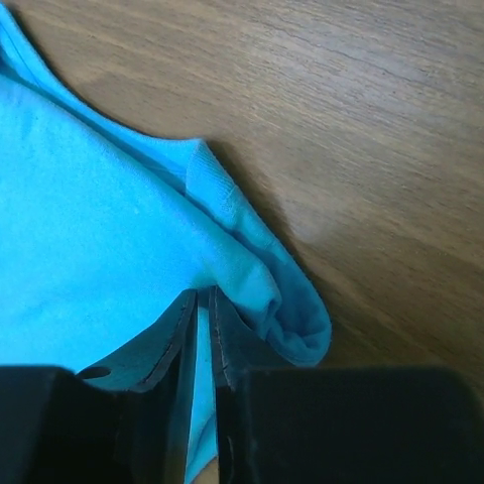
How far sideways must you move the gripper to be aligned with the cloth seen at (76,219)? Answer: 6.1 cm to the left
How far is the cloth seen at (76,219) from me, looking through this camera? Answer: 18.6 cm
